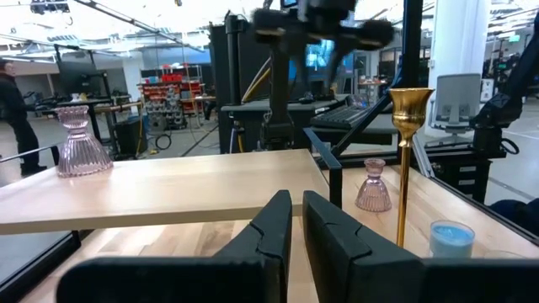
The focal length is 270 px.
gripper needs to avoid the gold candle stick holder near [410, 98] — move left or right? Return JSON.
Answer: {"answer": "left"}
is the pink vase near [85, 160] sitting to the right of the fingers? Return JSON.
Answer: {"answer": false}
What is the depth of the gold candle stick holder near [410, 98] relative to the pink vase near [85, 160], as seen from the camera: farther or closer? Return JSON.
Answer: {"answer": "closer"}
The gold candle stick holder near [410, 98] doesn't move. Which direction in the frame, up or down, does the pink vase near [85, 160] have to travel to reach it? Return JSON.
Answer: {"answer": "up"}
